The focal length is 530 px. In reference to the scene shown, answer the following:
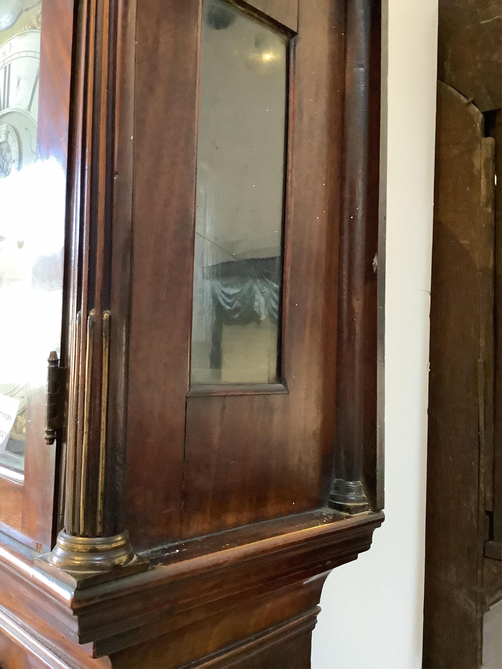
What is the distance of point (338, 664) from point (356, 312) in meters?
0.59

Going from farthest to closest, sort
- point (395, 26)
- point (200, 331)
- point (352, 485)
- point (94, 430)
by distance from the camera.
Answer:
point (395, 26)
point (352, 485)
point (200, 331)
point (94, 430)

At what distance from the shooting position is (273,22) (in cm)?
61

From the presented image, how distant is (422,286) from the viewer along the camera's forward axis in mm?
1000

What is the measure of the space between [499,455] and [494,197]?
1.55ft

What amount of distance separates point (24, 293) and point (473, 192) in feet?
2.65

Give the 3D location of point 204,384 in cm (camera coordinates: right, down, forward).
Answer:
(-5, 5, 54)

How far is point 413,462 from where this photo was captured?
0.97 m

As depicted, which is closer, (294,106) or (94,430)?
(94,430)

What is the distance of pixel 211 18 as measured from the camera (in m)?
0.56

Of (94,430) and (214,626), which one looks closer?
(94,430)

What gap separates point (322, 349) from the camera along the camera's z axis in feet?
2.17

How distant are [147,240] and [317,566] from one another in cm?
42

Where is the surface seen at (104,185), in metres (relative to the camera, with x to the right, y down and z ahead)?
(-0.12, -0.13, 0.45)

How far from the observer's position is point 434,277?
3.34ft

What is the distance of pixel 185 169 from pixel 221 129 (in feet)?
0.27

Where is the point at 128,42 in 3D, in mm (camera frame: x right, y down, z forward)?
(-106, -253, 462)

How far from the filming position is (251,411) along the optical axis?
1.88 feet

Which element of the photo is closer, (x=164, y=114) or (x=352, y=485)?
(x=164, y=114)

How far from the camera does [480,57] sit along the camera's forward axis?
988 mm

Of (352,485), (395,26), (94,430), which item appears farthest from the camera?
(395,26)

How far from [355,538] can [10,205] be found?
55 cm

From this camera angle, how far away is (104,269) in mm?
449
